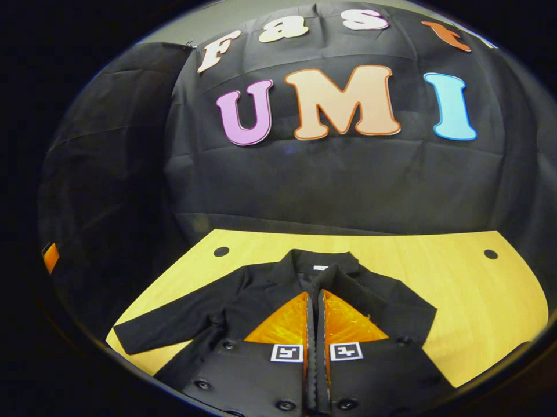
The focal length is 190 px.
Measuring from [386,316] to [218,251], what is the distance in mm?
533

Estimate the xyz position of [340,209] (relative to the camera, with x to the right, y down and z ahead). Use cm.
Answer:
(22.8, 0.0, 68.2)

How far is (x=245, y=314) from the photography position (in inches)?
12.72

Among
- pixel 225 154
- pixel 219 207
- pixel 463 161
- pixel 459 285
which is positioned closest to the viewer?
pixel 459 285

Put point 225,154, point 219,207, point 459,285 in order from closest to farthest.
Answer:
point 459,285 < point 225,154 < point 219,207

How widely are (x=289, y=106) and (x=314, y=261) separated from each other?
23.57 inches

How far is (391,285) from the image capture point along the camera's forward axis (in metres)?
0.32

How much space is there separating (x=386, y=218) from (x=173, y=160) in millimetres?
1151

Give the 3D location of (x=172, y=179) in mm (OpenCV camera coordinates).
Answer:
(-661, -213, 1034)

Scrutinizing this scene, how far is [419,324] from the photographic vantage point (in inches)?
7.89

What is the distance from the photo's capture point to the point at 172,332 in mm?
265

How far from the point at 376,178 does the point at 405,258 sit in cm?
32.0

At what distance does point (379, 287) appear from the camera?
323 mm

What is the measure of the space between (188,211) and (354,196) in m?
0.92

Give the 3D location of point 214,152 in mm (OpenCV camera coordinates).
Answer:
(-310, -302, 838)

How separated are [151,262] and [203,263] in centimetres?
65.7

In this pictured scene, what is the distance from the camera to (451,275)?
0.927ft

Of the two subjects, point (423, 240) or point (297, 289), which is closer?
point (297, 289)

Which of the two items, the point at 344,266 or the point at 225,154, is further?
the point at 225,154

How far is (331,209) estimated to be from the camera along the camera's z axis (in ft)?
2.29

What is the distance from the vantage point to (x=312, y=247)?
0.54 metres

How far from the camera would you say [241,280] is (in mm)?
436

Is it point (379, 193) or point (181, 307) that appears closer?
point (181, 307)
